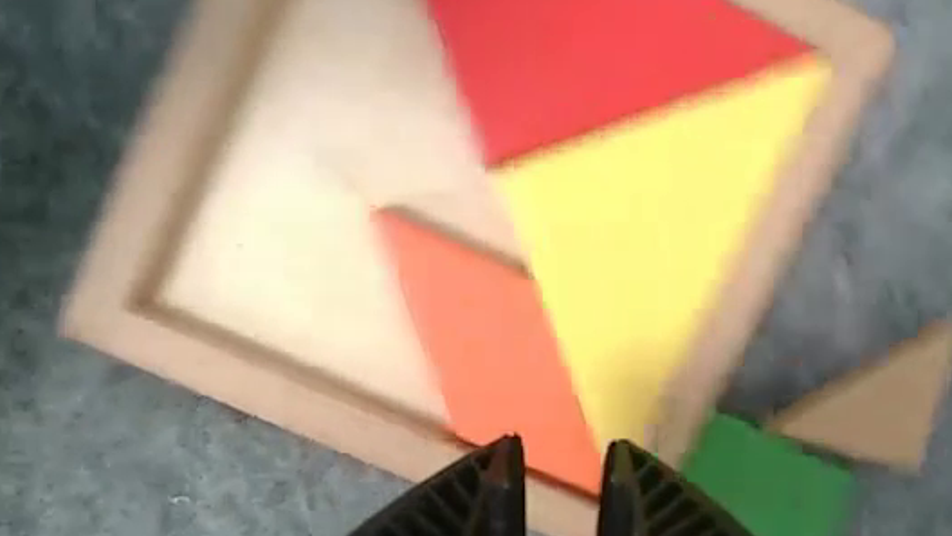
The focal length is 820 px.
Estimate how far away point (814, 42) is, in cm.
15.6
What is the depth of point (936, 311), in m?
0.171
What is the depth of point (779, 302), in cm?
16.8
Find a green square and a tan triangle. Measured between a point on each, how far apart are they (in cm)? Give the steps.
Green square: pixel (770, 491), depth ≈ 16.7 cm
Tan triangle: pixel (878, 410), depth ≈ 16.7 cm
Gap across the image ≈ 2.8 cm
Depth gap = 16.7 - 16.7 = 0.0 cm
Distance = sqrt(gap across the image^2 + depth gap^2) = sqrt(2.8^2 + 0.0^2) = 2.8 cm
